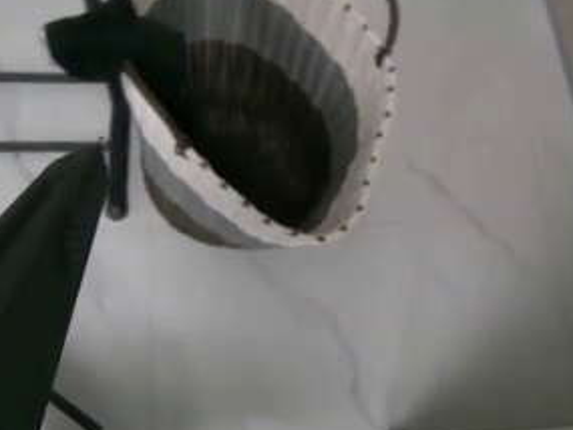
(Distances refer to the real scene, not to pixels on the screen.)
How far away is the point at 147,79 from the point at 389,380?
71.8cm

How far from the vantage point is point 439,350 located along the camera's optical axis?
1.246 meters

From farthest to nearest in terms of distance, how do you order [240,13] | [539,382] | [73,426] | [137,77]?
[539,382], [240,13], [73,426], [137,77]

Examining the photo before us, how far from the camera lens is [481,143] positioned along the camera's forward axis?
1376 millimetres

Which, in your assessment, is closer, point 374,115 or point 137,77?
point 137,77

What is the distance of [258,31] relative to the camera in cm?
112.4

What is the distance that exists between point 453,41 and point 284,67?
1.591 feet

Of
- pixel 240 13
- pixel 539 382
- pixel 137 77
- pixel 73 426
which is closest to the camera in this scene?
pixel 137 77

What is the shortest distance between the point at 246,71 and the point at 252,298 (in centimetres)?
42.0

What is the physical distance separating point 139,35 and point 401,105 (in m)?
0.712

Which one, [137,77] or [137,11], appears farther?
[137,11]

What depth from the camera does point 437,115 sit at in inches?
54.06

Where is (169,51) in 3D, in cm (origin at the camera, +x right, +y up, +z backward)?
(-15.2, 21.5, -84.8)

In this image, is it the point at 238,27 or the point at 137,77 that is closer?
the point at 137,77

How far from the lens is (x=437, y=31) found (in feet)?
4.693

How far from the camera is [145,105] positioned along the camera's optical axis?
78.9cm

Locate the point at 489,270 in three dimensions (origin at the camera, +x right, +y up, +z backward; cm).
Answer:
(40.7, -11.0, -130.4)

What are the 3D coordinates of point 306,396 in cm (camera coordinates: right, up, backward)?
(3.7, -32.5, -118.8)

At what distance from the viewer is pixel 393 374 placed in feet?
4.009

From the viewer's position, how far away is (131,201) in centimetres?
122.3

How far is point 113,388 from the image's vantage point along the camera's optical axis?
3.744 ft

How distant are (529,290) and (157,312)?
729 mm

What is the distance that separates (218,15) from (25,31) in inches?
17.06
